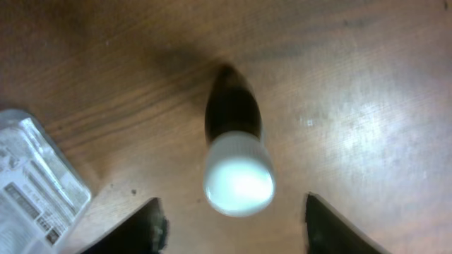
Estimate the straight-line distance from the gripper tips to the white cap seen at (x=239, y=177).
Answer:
about 17 mm
